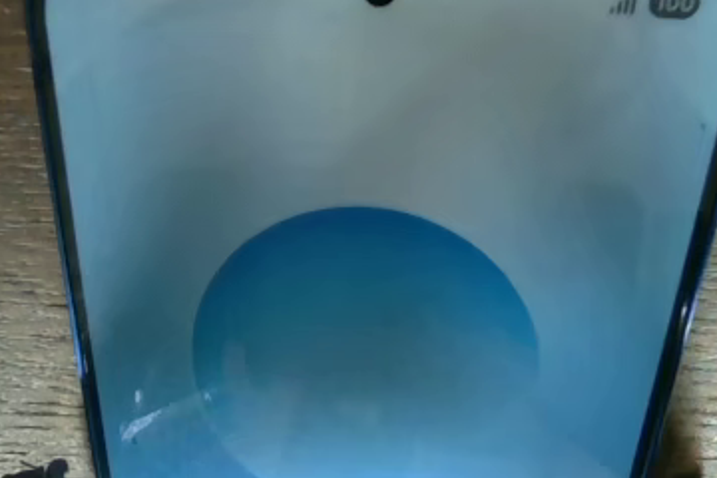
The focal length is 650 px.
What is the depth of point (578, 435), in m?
0.088
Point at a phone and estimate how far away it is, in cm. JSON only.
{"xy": [391, 130], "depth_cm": 7.3}
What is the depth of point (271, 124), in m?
0.074
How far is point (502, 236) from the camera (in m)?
0.077
